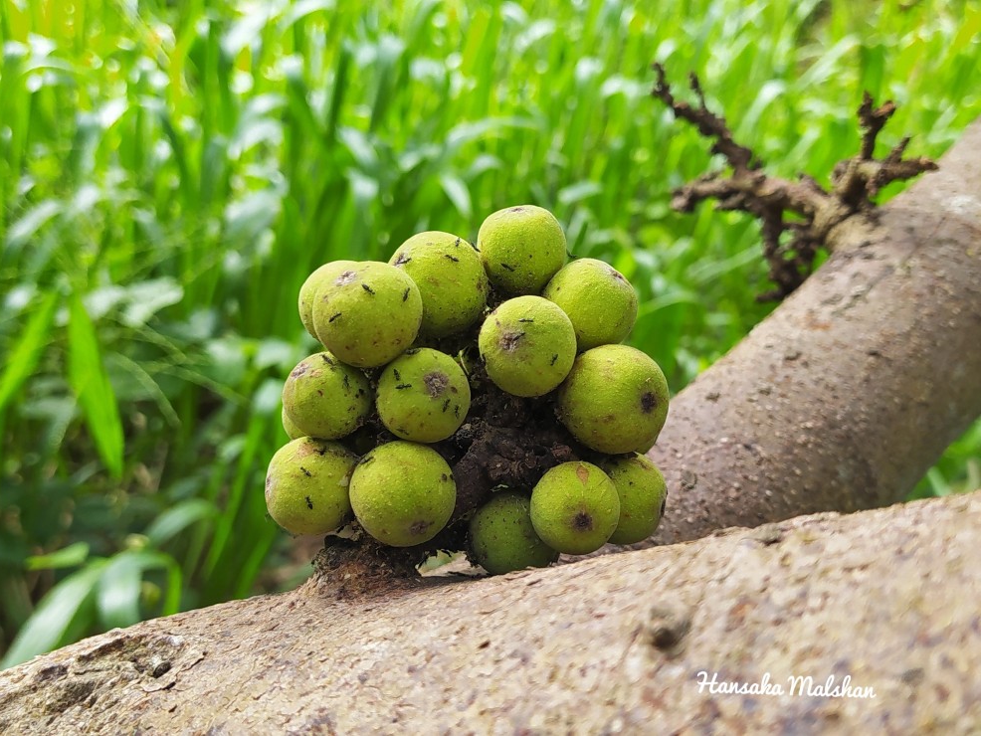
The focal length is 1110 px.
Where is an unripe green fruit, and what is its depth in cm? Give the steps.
Location: (613, 400)
Edge pixels: (570, 369), (660, 431)
Size in pixels = √((660 - 570)² + (431 - 369)²) = 109 px
Real size ≈ 2.9 cm
Depth = focal length · real size / size in pixels = 1110 · 2.9 / 109 = 29.5 cm
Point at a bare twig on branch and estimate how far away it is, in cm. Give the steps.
Location: (784, 192)
Edge pixels: (653, 92), (934, 168)
Size in pixels = √((934 - 653)² + (168 - 92)²) = 291 px
Real size ≈ 12.7 cm
Depth = focal length · real size / size in pixels = 1110 · 12.7 / 291 = 48.4 cm
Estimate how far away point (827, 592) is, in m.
0.222
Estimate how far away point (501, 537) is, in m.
0.306
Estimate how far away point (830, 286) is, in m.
0.427
